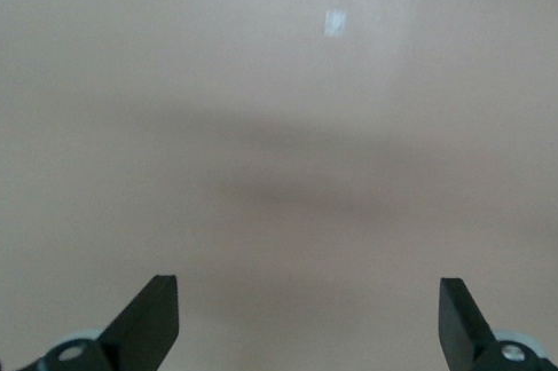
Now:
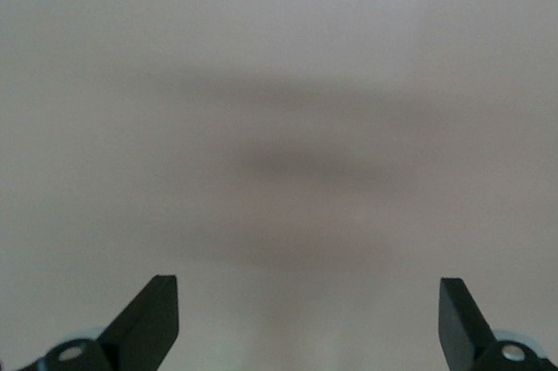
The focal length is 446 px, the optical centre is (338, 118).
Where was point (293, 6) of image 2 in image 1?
[278, 77]
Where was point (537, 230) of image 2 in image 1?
[501, 294]
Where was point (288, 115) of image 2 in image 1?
[268, 175]
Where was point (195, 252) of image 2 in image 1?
hidden
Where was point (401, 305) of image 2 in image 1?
[369, 365]
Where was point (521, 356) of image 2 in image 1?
on the gripper
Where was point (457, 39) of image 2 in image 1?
[426, 112]
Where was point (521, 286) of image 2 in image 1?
hidden
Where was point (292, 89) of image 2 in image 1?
[273, 152]
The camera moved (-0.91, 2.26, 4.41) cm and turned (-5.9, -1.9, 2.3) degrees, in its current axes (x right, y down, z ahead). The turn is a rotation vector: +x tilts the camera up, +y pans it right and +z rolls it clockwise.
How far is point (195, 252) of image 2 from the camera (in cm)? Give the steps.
Same point in image 1: hidden, so can't triangulate
Estimated depth: about 61.7 cm
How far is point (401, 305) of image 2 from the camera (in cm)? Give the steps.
Same point in image 1: (369, 365)
Lens distortion: small
Without the rotation = (369, 365) rotated by (5.9, 1.9, -2.3) degrees = (391, 307)
Disparity in x = 391 - 401 = -10 px
Pixels from centre = 391 - 338 = 53 px
Depth = (focal length * move right - pixels from centre * move ahead) / disparity = (446 * (-0.91) - 53 * 4.41) / (-10) = (-405.86 - 233.73) / (-10) = -639.59 / (-10) = 64.0 cm
